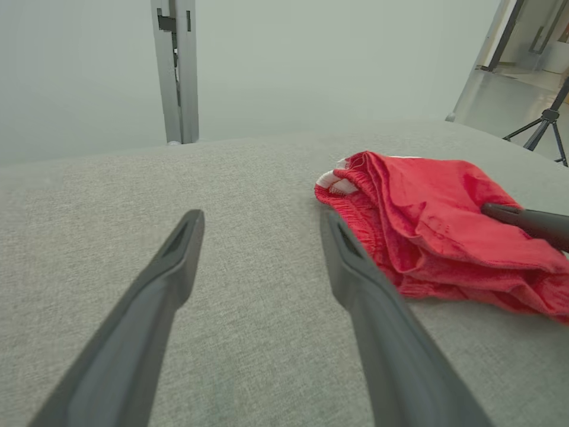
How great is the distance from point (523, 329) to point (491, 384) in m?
0.06

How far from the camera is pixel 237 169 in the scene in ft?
1.02

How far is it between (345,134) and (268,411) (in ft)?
1.27

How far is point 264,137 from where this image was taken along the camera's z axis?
0.42 m

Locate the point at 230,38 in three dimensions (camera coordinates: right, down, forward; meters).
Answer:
(-0.111, -0.361, 0.576)

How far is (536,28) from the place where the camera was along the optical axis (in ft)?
11.64

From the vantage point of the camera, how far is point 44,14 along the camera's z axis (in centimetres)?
40.3

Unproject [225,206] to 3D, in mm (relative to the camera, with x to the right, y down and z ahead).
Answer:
(-52, -6, 253)

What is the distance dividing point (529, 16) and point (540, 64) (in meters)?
0.60

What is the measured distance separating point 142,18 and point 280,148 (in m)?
0.38

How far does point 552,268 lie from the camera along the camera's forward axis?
20.3 centimetres

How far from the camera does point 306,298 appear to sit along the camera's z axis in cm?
19.1

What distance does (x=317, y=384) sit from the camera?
0.15m

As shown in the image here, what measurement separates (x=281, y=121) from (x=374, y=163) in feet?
1.78

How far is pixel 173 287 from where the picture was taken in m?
0.07

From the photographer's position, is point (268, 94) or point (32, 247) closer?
point (32, 247)

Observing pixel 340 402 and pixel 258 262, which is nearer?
pixel 340 402

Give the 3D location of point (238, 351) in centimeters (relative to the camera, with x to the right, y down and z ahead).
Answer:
(-2.5, 7.6, 15.8)

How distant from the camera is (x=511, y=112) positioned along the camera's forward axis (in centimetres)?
240.7

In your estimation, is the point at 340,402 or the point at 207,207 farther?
the point at 207,207

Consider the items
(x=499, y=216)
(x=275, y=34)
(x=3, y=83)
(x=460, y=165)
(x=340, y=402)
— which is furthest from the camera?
(x=275, y=34)

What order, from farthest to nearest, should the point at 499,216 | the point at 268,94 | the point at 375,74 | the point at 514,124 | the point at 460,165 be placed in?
the point at 514,124 → the point at 375,74 → the point at 268,94 → the point at 460,165 → the point at 499,216

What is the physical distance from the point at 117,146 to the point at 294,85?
0.44 meters
